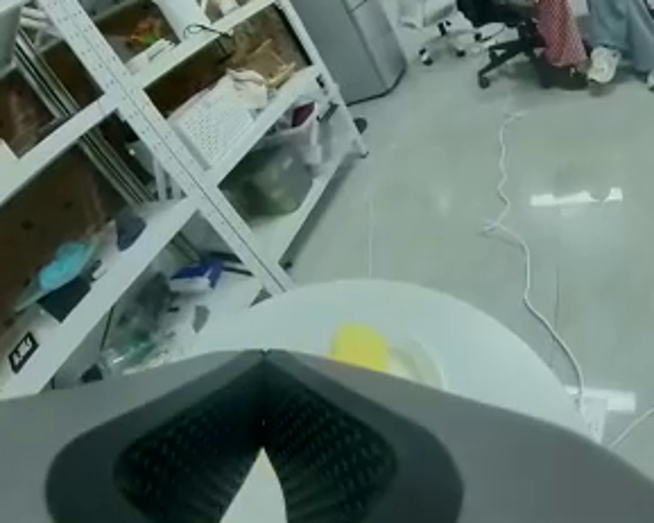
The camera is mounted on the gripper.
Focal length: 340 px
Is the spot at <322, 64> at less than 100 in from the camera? yes
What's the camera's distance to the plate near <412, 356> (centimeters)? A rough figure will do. Looks like 30 cm.
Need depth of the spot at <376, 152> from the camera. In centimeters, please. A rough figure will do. Its depth is about 179 cm.
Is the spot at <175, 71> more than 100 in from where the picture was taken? no
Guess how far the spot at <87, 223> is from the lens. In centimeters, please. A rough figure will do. I'd estimate 126 cm.
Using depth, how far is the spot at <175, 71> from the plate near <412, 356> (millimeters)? About 1716 mm, straight-line.
